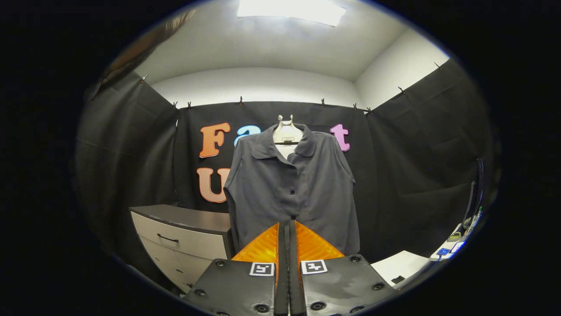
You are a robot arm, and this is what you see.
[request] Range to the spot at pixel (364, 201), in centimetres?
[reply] Approximately 113.7 cm.
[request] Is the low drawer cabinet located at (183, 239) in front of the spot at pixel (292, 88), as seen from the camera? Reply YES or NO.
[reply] YES.
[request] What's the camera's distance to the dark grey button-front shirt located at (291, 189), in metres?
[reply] Approximately 0.498 m.
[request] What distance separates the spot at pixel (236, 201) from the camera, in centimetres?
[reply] Approximately 46.1 cm.
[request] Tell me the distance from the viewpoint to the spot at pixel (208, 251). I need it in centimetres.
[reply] Approximately 39.2 cm.
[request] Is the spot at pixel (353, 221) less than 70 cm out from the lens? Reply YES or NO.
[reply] YES.
